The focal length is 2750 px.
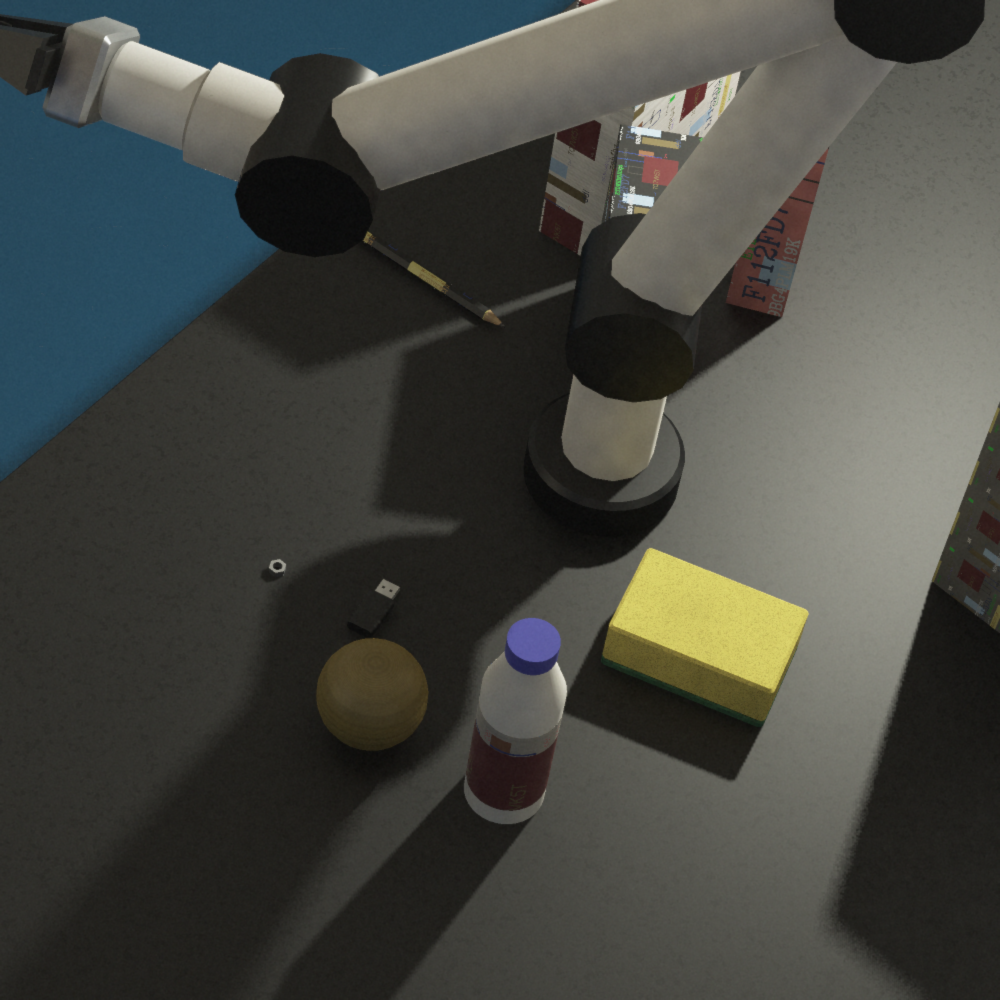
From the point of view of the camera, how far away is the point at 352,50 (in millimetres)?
3021

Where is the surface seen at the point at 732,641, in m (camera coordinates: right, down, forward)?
(0.142, 0.087, 1.682)

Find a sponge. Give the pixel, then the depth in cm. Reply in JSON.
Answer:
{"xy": [704, 637], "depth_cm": 168.2}

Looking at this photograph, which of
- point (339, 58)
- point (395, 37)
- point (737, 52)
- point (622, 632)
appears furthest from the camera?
point (395, 37)

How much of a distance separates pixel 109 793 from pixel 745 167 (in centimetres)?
51.9

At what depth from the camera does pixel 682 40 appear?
1.455 metres

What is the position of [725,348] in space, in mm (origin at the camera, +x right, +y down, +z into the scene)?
(155, -104, 1887)

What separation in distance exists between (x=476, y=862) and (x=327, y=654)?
0.558ft

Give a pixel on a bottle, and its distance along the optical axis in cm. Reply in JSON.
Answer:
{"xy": [516, 725], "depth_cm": 154.9}

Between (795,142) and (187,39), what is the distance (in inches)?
63.18

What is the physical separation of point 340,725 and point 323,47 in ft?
5.062

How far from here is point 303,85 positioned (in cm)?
154.2

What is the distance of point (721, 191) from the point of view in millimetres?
1553

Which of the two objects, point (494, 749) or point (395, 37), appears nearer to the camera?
point (494, 749)

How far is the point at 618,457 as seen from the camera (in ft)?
5.705

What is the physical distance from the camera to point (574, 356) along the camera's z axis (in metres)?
1.653

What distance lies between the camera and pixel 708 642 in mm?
1679

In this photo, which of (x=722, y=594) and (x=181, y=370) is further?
(x=181, y=370)

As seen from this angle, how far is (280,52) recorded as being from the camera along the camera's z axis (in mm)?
3007
